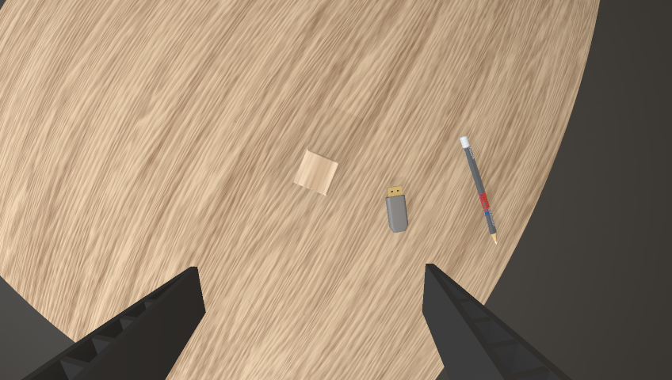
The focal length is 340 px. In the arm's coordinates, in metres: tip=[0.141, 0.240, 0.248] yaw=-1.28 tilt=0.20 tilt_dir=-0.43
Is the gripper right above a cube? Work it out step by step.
Cube: pixel (316, 172)
Spot straight below the gripper: (299, 217)
Error right in the picture: about 0.015 m
Error up in the picture: about 0.041 m
Picture right, in the arm's axes = (cos(yaw), sin(yaw)) = (cos(-1.28), sin(-1.28)) = (0.287, -0.958)
Picture up, in the arm's axes = (-sin(yaw), cos(yaw)) = (0.958, 0.287)
Move = error right * picture right + error up * picture up = 0.015 * (0.287, -0.958) + 0.041 * (0.958, 0.287) = (0.044, -0.003) m
Target = tip + move = (0.141, 0.240) + (0.044, -0.003) = (0.185, 0.237) m
Length of the move = sqrt(0.044^2 + (-0.003)^2) = 0.044 m
Lined up (within 0.02 m)? 0.044 >= 0.02, so no
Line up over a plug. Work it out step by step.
Plug: pixel (396, 209)
Spot straight below the gripper: (299, 217)
Error right in the picture: about 0.091 m
Error up in the picture: about 0.005 m
Picture right, in the arm's axes = (cos(yaw), sin(yaw)) = (cos(-1.28), sin(-1.28)) = (0.287, -0.958)
Picture up, in the arm's axes = (-sin(yaw), cos(yaw)) = (0.958, 0.287)
Move = error right * picture right + error up * picture up = 0.091 * (0.287, -0.958) + 0.005 * (0.958, 0.287) = (0.031, -0.086) m
Target = tip + move = (0.141, 0.240) + (0.031, -0.086) = (0.172, 0.154) m
Length of the move = sqrt(0.031^2 + (-0.086)^2) = 0.091 m
Lined up to begin with (within 0.02 m)? 0.091 >= 0.02, so no
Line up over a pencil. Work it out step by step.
Pencil: pixel (479, 186)
Spot straight below the gripper: (299, 217)
Error right in the picture: about 0.183 m
Error up in the picture: about 0.023 m
Picture right, in the arm's axes = (cos(yaw), sin(yaw)) = (cos(-1.28), sin(-1.28)) = (0.287, -0.958)
Picture up, in the arm's axes = (-sin(yaw), cos(yaw)) = (0.958, 0.287)
Move = error right * picture right + error up * picture up = 0.183 * (0.287, -0.958) + 0.023 * (0.958, 0.287) = (0.075, -0.169) m
Target = tip + move = (0.141, 0.240) + (0.075, -0.169) = (0.216, 0.071) m
Length of the move = sqrt(0.075^2 + (-0.169)^2) = 0.185 m
Lined up to begin with (within 0.02 m)? 0.185 >= 0.02, so no
